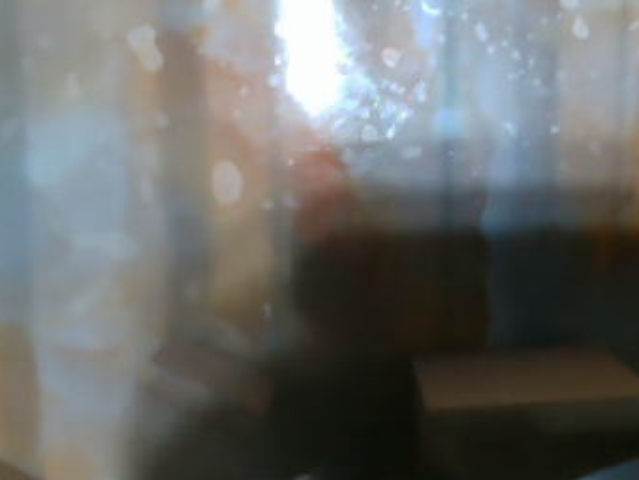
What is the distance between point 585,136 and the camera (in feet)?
0.721

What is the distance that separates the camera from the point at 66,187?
226 mm

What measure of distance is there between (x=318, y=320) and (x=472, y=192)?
54 mm

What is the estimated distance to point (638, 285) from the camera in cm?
22.4

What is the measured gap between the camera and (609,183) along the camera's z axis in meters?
0.221

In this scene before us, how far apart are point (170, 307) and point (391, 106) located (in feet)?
0.259

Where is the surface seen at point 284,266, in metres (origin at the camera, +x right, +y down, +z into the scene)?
(-0.009, 0.007, 0.227)

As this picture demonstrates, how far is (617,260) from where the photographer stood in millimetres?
223

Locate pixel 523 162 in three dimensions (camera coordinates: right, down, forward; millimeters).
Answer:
(54, -20, 221)

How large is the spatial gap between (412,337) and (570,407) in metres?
0.064

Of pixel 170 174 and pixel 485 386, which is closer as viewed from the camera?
pixel 485 386

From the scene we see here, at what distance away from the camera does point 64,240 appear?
22.8 cm

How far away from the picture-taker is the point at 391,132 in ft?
0.726

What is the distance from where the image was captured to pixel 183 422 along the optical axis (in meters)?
0.202

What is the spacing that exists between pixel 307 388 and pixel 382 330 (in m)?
0.026

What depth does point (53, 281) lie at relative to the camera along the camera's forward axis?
22.9 cm

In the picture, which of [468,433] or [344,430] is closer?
[468,433]

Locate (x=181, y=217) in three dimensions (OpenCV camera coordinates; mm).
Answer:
(-36, -6, 226)

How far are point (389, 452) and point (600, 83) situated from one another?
0.114 meters

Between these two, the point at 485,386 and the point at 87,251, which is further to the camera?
the point at 87,251

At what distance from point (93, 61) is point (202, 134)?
32 mm
